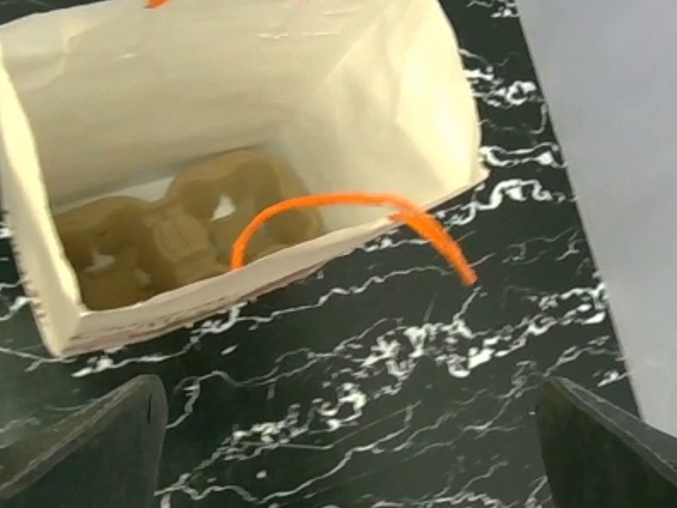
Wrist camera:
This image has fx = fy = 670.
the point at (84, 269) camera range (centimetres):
50.7
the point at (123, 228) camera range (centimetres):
50.6
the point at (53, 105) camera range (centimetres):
33.7
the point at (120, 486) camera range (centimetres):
11.9
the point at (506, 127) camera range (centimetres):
70.6
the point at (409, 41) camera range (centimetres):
36.9
